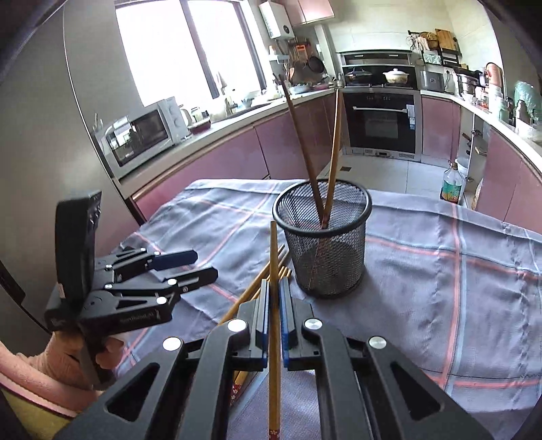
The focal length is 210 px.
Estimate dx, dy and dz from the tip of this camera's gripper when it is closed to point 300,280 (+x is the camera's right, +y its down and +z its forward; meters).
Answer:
(0.030, 0.013, 0.093)

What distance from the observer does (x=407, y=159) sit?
180.5 centimetres

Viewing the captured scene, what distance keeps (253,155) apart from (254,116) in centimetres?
22.6

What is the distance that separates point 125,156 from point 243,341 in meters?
0.984

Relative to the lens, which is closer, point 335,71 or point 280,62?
point 280,62

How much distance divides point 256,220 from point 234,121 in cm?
84.0

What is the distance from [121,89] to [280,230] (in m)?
1.405

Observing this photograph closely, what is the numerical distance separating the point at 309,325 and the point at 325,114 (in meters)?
2.083

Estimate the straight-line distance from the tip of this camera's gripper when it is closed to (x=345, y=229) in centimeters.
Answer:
6.9

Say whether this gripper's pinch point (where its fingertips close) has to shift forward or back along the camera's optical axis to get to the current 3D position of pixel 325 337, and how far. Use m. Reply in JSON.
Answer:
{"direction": "back", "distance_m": 0.059}

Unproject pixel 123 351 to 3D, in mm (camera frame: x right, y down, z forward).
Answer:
(-217, 169, 208)

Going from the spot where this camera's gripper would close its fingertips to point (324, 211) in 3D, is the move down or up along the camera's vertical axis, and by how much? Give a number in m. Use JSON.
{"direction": "up", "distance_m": 0.059}

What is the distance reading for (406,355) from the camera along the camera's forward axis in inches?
5.43

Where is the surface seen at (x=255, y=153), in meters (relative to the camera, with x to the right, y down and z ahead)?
(-0.092, -0.449, 1.081)

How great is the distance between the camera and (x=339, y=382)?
0.049 meters

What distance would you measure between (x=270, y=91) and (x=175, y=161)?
1.650 meters

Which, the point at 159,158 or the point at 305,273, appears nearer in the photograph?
the point at 305,273

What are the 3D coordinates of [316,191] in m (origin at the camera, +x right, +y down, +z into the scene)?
(0.046, -0.044, 0.208)

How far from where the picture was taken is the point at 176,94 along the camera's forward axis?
120.7 centimetres

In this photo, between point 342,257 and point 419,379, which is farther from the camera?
point 342,257

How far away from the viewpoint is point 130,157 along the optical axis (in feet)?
2.394

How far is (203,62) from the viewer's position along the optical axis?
1.255 meters

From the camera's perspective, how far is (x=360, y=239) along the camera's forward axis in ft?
0.567

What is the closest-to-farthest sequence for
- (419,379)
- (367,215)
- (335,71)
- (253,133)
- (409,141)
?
(419,379), (367,215), (253,133), (409,141), (335,71)

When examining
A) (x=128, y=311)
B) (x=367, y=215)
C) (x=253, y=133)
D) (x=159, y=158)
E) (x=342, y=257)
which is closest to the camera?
(x=128, y=311)

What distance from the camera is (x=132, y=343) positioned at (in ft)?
0.714

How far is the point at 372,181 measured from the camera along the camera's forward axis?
168.4 cm
